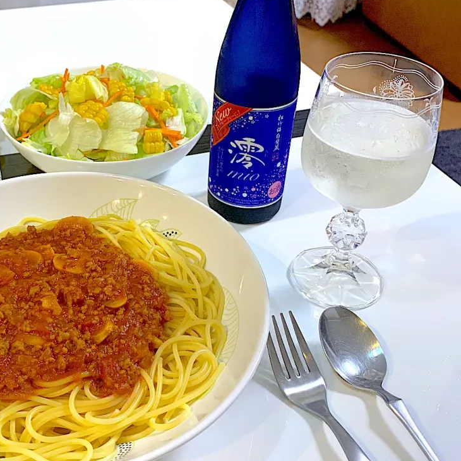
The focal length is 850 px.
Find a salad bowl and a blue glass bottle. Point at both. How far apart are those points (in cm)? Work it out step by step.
Salad bowl: pixel (114, 159), depth ≈ 62.7 cm
Blue glass bottle: pixel (259, 67), depth ≈ 57.7 cm
Offset in the image plane ≈ 11.8 cm
Depth offset = 62.7 - 57.7 = 5.0 cm
Straight-line distance = √(offset in the image plane² + depth offset²) = √(11.8² + 5.0²) = 12.8 cm
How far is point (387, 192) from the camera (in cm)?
52.4
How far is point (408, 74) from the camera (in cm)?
55.0
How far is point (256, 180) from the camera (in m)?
0.580
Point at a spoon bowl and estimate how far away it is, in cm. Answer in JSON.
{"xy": [353, 348], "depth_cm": 50.4}
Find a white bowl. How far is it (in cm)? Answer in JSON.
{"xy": [112, 166], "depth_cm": 60.4}
